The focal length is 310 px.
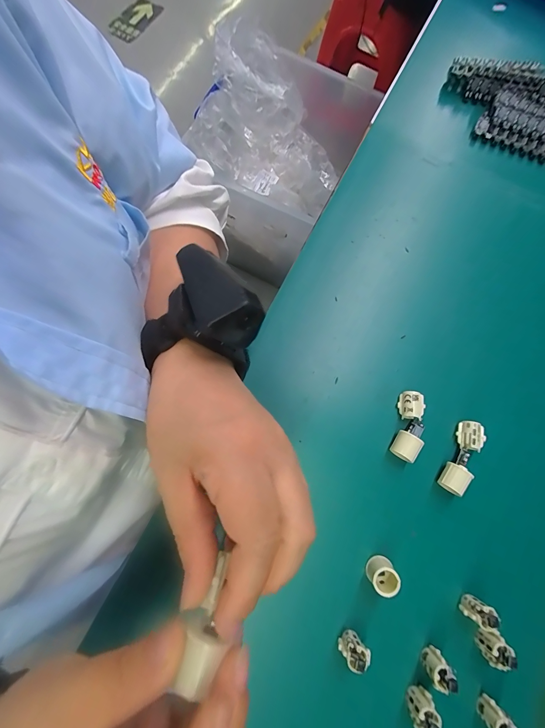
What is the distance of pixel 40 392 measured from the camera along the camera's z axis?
13.6cm

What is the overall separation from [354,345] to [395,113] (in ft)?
0.95

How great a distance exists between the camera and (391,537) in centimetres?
24.4

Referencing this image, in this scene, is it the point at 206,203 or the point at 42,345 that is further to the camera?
the point at 206,203

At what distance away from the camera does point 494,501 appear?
25.6 cm

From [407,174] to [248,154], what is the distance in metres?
0.62

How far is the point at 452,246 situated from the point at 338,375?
187 millimetres

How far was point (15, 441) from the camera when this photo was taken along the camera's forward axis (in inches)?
5.15

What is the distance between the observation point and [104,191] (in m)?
0.17

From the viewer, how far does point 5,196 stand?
11.7 centimetres

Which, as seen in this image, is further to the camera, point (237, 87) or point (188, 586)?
point (237, 87)

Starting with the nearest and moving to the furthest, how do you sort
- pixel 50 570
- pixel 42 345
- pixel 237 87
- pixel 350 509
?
pixel 42 345
pixel 50 570
pixel 350 509
pixel 237 87

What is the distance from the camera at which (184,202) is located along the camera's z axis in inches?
9.76

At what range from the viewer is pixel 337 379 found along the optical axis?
276 mm

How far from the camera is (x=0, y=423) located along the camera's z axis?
12.9 cm

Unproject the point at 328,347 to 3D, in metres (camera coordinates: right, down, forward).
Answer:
(0.051, -0.015, 0.282)

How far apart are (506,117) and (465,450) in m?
0.36

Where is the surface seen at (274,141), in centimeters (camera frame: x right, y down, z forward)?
(0.4, -63.0, 88.9)

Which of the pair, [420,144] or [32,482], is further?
[420,144]

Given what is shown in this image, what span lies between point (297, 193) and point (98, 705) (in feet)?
2.91

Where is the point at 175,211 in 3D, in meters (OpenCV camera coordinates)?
(-0.076, -0.119, 0.244)

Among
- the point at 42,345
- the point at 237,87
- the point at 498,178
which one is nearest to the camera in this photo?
the point at 42,345

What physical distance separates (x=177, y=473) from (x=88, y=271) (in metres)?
0.10
